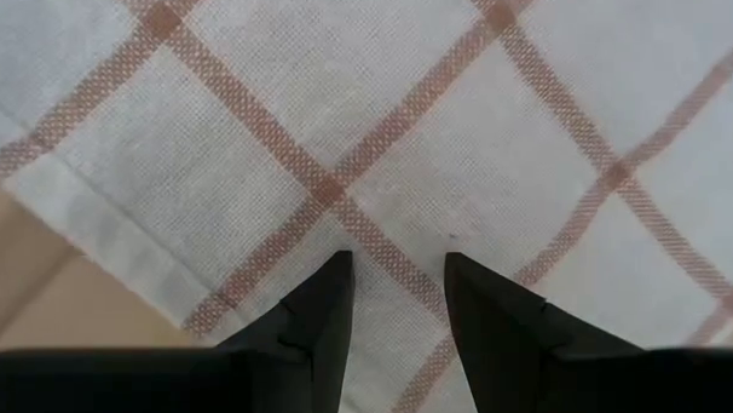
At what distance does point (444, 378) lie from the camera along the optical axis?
0.121m

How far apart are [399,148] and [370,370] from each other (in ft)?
0.215

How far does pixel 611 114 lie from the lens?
0.376ft

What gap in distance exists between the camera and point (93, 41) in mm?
91

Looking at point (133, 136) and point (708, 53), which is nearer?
point (133, 136)

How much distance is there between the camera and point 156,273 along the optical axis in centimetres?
10.2

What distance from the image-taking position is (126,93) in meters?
0.094

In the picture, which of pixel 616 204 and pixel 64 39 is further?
pixel 616 204

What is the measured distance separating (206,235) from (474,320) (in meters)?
0.070

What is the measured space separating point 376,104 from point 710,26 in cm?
10.3

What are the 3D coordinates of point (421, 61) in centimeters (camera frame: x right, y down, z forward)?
(1.5, -3.8, 10.4)

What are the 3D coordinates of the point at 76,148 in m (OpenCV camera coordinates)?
(-0.070, -0.014, 0.094)

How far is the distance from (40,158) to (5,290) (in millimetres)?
35

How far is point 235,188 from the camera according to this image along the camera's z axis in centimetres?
10.1

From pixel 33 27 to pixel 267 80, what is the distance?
53 millimetres

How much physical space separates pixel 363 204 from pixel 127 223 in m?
0.061

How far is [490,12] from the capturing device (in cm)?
10.4

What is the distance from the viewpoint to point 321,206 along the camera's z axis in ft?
0.347

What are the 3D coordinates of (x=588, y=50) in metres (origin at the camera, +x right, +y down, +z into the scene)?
(0.063, -0.044, 0.110)

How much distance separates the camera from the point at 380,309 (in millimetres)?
114

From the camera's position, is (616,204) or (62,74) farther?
(616,204)
